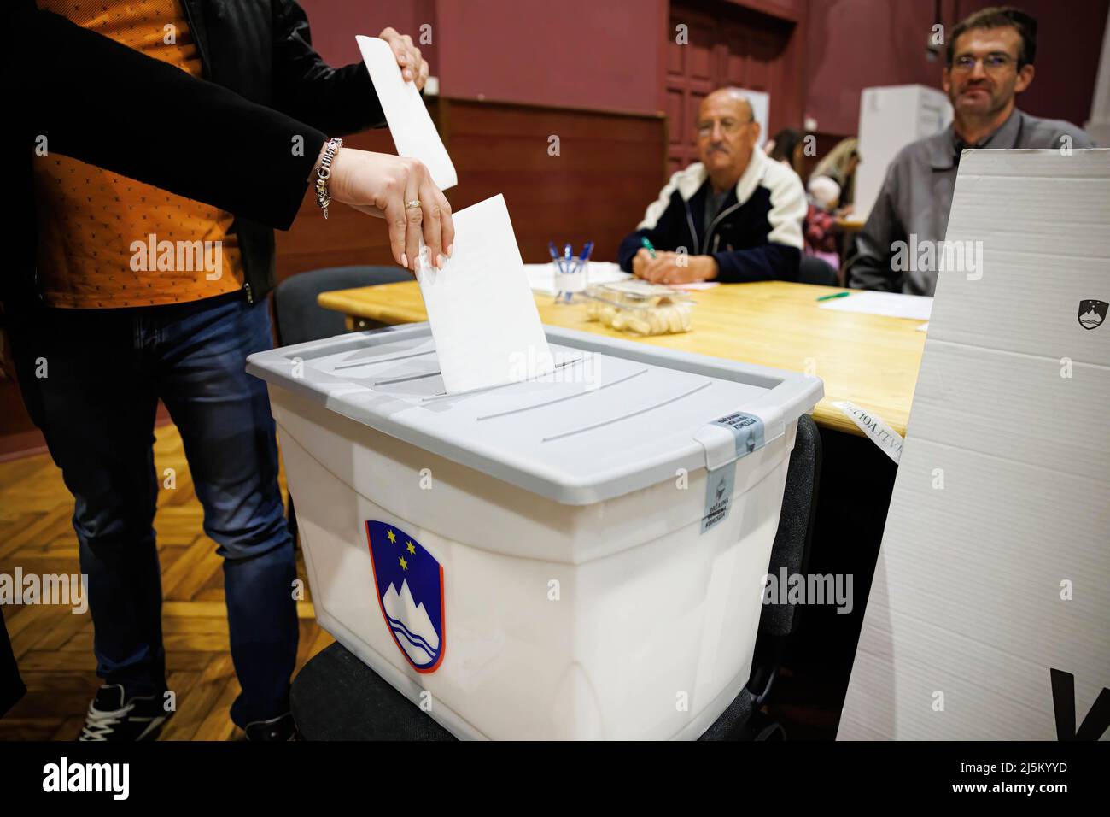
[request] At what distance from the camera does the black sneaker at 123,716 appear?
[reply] Its depth is about 1555 mm.
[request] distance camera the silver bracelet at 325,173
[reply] I'd say 989 mm.
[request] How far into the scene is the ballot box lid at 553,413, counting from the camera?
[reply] 950 mm from the camera.
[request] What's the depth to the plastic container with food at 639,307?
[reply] Maybe 1607 mm.
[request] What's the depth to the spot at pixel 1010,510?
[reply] The spot at pixel 1010,510 sits about 978 mm away.
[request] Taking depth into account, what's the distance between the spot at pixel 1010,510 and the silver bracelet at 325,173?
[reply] Looks like 853 mm.
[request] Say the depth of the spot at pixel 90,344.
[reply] Roughly 1266 mm from the viewpoint.
